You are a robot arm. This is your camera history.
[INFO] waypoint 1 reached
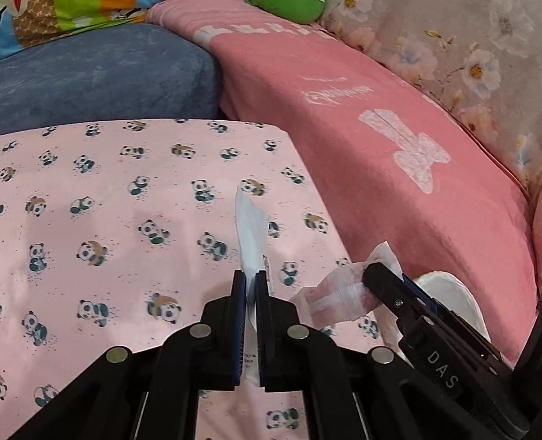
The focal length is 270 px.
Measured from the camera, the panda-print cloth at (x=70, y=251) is 0.238 m away.
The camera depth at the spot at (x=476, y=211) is 0.496 m.
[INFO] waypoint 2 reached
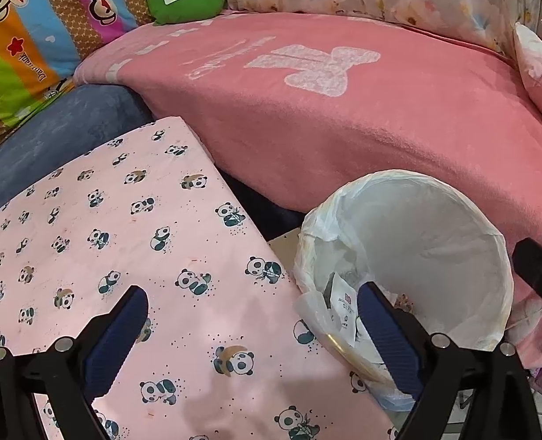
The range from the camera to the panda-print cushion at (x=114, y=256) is 0.279 m.
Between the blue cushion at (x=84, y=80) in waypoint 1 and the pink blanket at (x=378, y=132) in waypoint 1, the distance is 0.636 m.
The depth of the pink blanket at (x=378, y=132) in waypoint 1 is 0.505 m.
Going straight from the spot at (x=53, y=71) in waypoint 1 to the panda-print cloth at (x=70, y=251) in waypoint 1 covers 0.510 m.
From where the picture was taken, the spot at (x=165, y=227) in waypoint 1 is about 0.298 m away.
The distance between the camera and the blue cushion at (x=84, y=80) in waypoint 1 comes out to 0.421 m.
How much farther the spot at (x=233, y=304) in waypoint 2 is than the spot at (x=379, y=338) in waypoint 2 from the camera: 0.149 m.
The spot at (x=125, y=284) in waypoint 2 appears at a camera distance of 0.256 m.
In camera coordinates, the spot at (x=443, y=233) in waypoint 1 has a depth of 0.419 m.
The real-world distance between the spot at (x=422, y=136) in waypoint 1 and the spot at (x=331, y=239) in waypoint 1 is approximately 0.451 m.
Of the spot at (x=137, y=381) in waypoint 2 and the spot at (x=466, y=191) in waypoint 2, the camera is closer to the spot at (x=137, y=381) in waypoint 2.
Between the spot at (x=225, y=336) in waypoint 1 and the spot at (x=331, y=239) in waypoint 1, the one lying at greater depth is the spot at (x=331, y=239) in waypoint 1.
